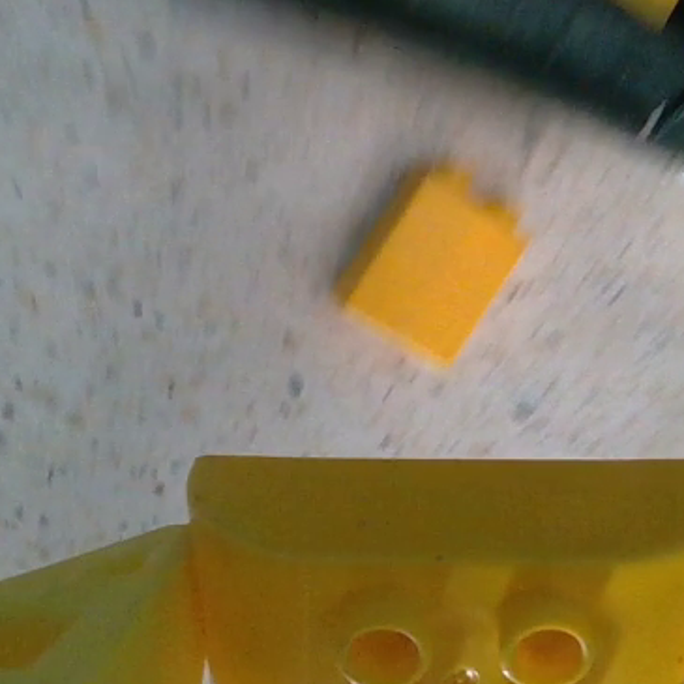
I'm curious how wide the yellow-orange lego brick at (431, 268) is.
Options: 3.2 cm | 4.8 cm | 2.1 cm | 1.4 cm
3.2 cm
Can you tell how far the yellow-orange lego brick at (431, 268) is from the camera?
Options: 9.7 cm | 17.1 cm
17.1 cm
